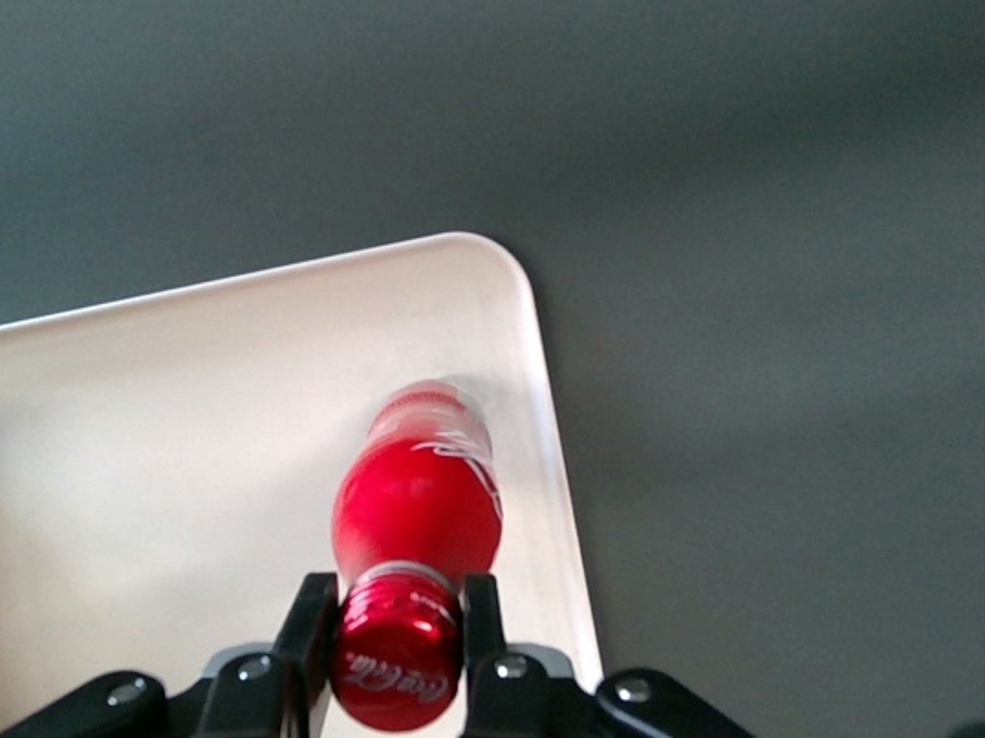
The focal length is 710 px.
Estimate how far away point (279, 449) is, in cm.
33.4
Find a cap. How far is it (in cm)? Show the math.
Location: (396, 663)
Opposite edges: (395, 563), (395, 729)
Span in the image = 729 - 563 = 166 px
Actual span ≈ 3.1 cm
Distance from the camera = focal length * actual span / span in the image = 710 * 3.1 / 166 = 13.3 cm
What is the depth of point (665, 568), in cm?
33.5
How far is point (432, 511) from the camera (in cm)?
17.9
